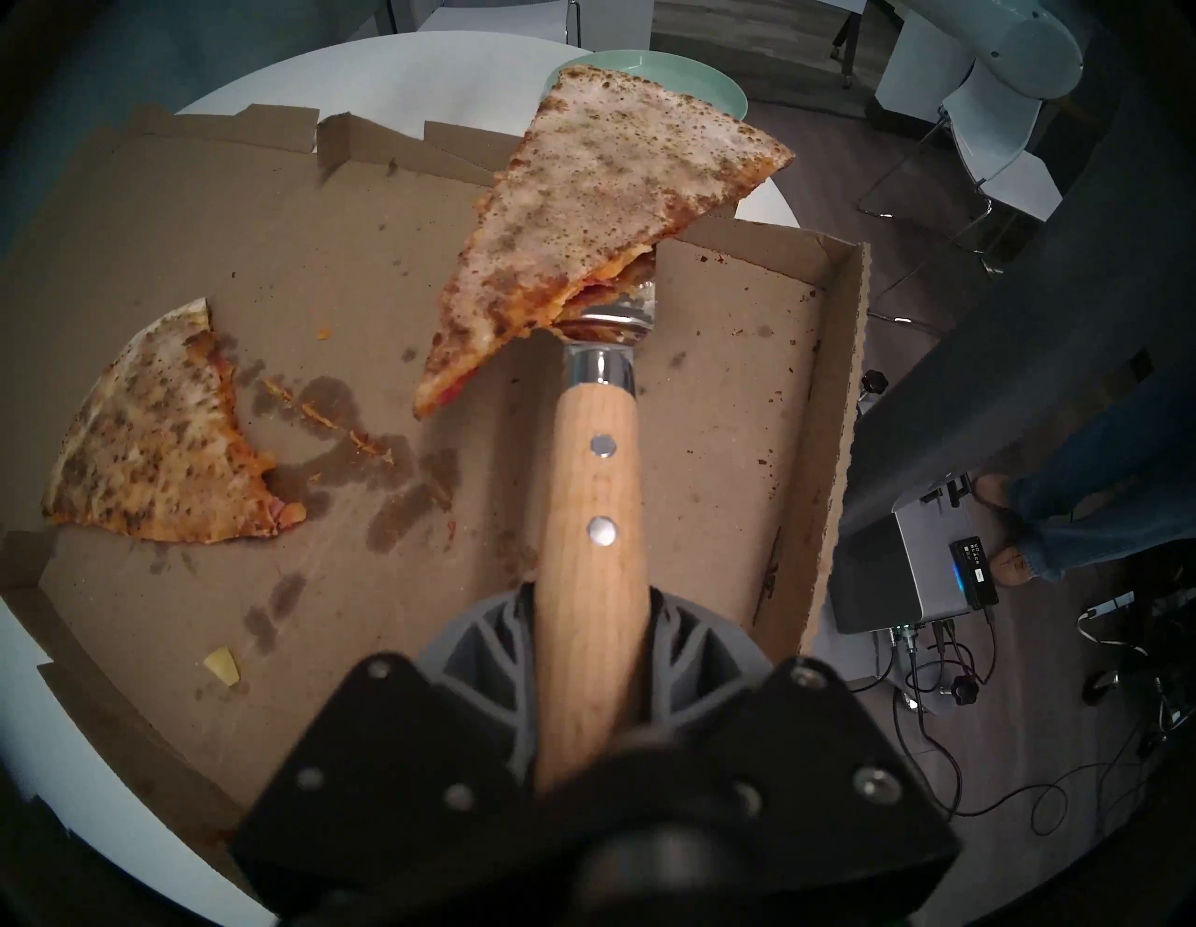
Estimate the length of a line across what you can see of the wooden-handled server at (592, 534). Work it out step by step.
Actual size ≈ 2.5 cm
Opposite edges: (544, 534), (642, 535)
Size in pixels = √((642 − 544)² + (535 − 534)²) = 98 px
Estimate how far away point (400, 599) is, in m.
0.209
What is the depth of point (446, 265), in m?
0.296
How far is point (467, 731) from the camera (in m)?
0.064
